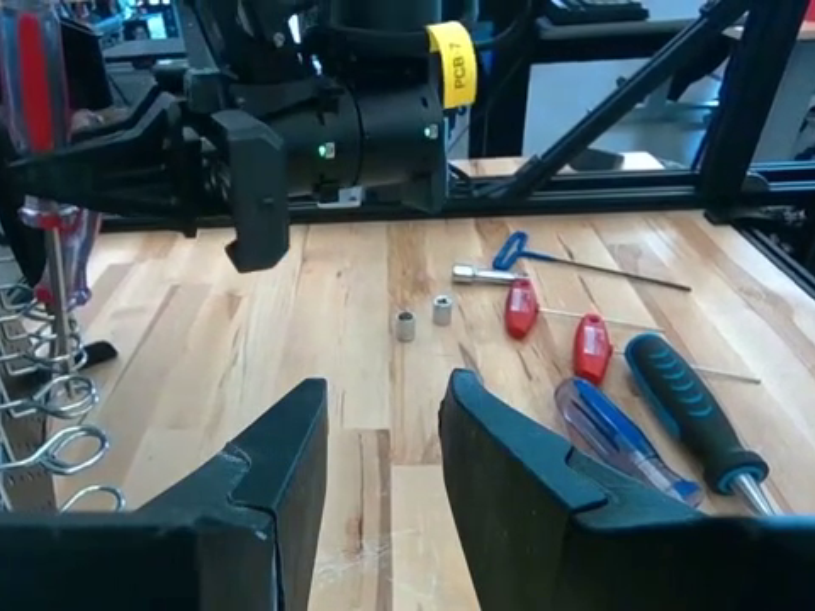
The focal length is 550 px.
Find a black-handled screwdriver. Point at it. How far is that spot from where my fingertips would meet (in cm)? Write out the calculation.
Where the fingertips would meet: at (388, 407), depth ≈ 11.0 cm
Black-handled screwdriver: at (678, 396), depth ≈ 34.6 cm
Ahead = object depth − fingertip depth = 34.6 − 11.0 = 23.6 cm
Right of the fingertips ≈ 20.6 cm
Down from the fingertips ≈ 3.5 cm
Straight-line distance = √(ahead² + right² + down²) = √(23.6² + 20.6² + 3.5²) = 31.5 cm
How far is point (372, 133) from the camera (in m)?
0.268
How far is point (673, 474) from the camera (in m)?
0.310
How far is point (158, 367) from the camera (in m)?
0.457
